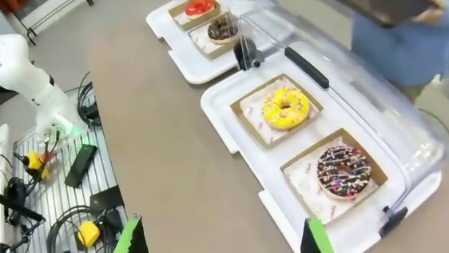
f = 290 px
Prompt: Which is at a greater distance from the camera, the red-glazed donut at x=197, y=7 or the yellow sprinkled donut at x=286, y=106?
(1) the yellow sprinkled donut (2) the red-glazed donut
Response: (2)

